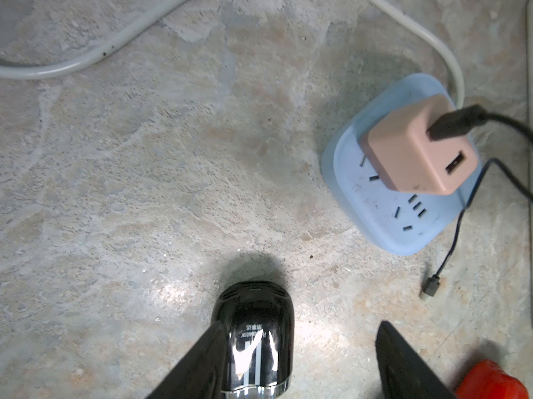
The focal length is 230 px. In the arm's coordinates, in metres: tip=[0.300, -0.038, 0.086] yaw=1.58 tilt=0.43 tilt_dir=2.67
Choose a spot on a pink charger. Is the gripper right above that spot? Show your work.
Pink charger: pixel (418, 149)
Spot straight below the gripper: (279, 263)
Offset right in the picture ≈ 0.055 m
Offset up in the picture ≈ 0.071 m
Picture right, in the arm's axes = (cos(yaw), sin(yaw)) = (cos(1.58), sin(1.58)) = (-0.009, 1.000)
Picture up, in the arm's axes = (-sin(yaw), cos(yaw)) = (-1.000, -0.009)
Move = offset right × picture right + offset up × picture up = 0.055 × (-0.009, 1.000) + 0.071 × (-1.000, -0.009) = (-0.071, 0.054) m
Goal = tip + move = (0.300, -0.038) + (-0.071, 0.054) = (0.229, 0.016) m
Distance to move = √((-0.071)² + 0.054²) = 0.089 m
Lined up (within 0.02 m)? 0.089 ≥ 0.02, so no
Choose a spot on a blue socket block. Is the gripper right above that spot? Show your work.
Blue socket block: pixel (382, 211)
Spot straight below the gripper: (279, 263)
Offset right in the picture ≈ 0.065 m
Offset up in the picture ≈ 0.038 m
Picture right, in the arm's axes = (cos(yaw), sin(yaw)) = (cos(1.58), sin(1.58)) = (-0.009, 1.000)
Picture up, in the arm's axes = (-sin(yaw), cos(yaw)) = (-1.000, -0.009)
Move = offset right × picture right + offset up × picture up = 0.065 × (-0.009, 1.000) + 0.038 × (-1.000, -0.009) = (-0.039, 0.065) m
Goal = tip + move = (0.300, -0.038) + (-0.039, 0.065) = (0.261, 0.027) m
Distance to move = √((-0.039)² + 0.065²) = 0.076 m
Lined up (within 0.02 m)? 0.076 ≥ 0.02, so no
